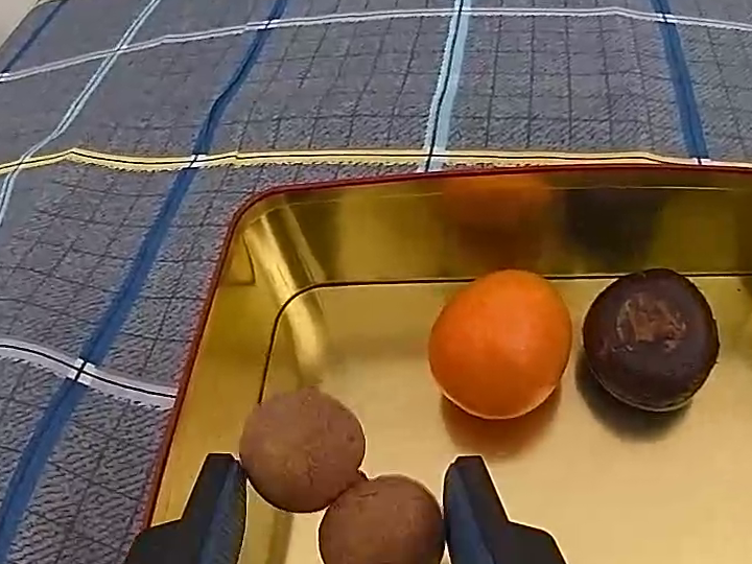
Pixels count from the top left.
**Question:** If the orange at pixel 501,337 were nudged slightly to the left in the image, would the gap between it and the dark fruit at pixel 652,332 in the photo shrink?
**Answer:** no

**Question:** In a horizontally flipped copy of this photo, is the dark fruit at pixel 652,332 to the right or left of the orange at pixel 501,337?
**Answer:** left

